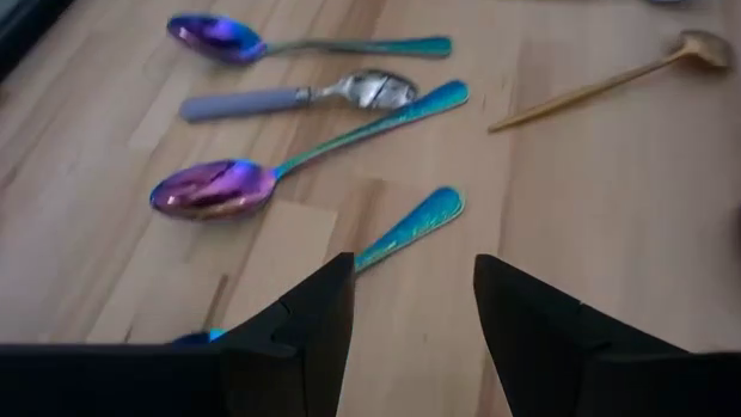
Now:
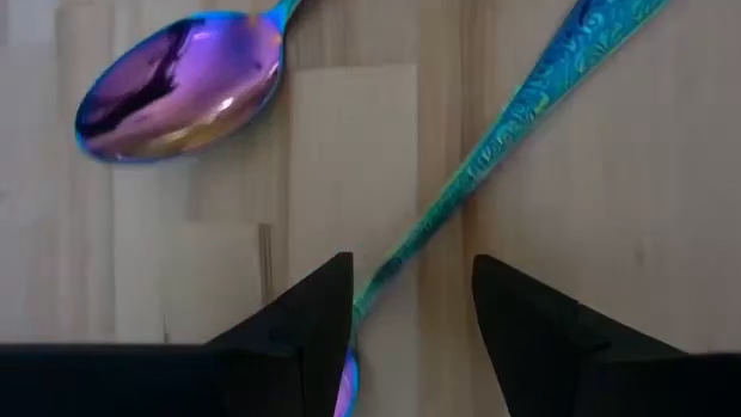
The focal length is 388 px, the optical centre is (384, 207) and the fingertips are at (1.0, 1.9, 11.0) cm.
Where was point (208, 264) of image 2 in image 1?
[179, 294]
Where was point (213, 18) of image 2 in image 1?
[245, 163]
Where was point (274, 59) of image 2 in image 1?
[268, 189]
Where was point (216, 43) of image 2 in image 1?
[243, 174]
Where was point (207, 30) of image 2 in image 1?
[241, 167]
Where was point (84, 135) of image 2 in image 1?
[156, 197]
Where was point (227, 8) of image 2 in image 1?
[254, 161]
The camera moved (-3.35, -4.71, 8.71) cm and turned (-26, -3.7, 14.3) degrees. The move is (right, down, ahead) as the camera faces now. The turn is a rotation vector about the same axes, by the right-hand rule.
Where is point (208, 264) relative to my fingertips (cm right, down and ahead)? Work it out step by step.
Same point in image 1: (179, 294)
Lens distortion: small
Corrected for the turn = (179, 294) rotated by (26, 3.7, -14.3) degrees = (219, 160)
Shift in y = 160 - 264 = -104 px
Pixels from centre = 160 - 207 = -47 px
Depth = (focal length * move down - pixels from centre * move ahead) / shift = (388 * (-4.71) - (-47) * 8.71) / (-104) = (-1827.48 - (-409.37)) / (-104) = -1418.11 / (-104) = 13.6 cm
Right of the camera = (x - centre x) * depth / focal length = (208 - 384) * 13.6 / 388 = -6.2 cm
Down from the camera = (y - centre y) * depth / focal length = (264 - 207) * 13.6 / 388 = 2.0 cm
Offset = (right, down, depth) - fingertips = (-6.2, 2.0, 13.6) - (1.0, 1.9, 11.0) = (-7.2, 0.1, 2.6) cm
Would closing now pinch that exact spot? no
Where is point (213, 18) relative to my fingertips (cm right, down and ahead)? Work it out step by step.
Same point in image 1: (245, 163)
Lens distortion: small, but the shift is too small to rely on once the turn is undone
Estimated depth ~ 11.5 cm
Right of the camera = (x - centre x) * depth / focal length = (213 - 384) * 11.5 / 388 = -5.1 cm
Down from the camera = (y - centre y) * depth / focal length = (18 - 207) * 11.5 / 388 = -5.6 cm
Offset = (right, down, depth) - fingertips = (-5.1, -5.6, 11.5) - (1.0, 1.9, 11.0) = (-6.1, -7.5, 0.5) cm
Would closing now pinch that exact spot? no
